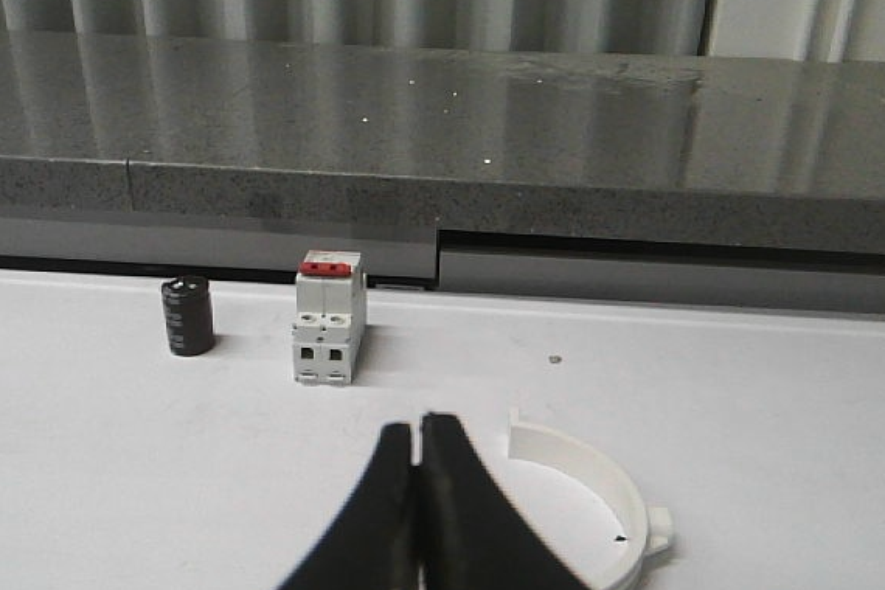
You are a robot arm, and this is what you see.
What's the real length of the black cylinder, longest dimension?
It's 5.2 cm long.
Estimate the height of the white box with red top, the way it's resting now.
I'd say 7.1 cm.
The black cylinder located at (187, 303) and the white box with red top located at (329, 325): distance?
About 10.0 cm, straight-line.
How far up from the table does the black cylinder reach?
It stands 4.8 cm high.
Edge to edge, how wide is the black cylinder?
Something like 3.0 cm.
